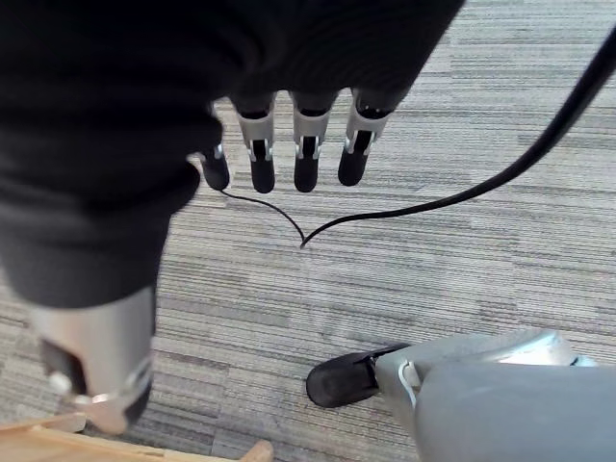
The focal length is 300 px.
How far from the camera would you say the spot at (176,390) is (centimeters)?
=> 57.1 cm
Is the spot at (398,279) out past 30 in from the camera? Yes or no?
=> no
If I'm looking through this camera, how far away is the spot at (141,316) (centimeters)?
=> 7.3 cm
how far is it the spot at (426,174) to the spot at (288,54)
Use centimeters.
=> 62.2 cm
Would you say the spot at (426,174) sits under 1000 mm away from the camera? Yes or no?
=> yes
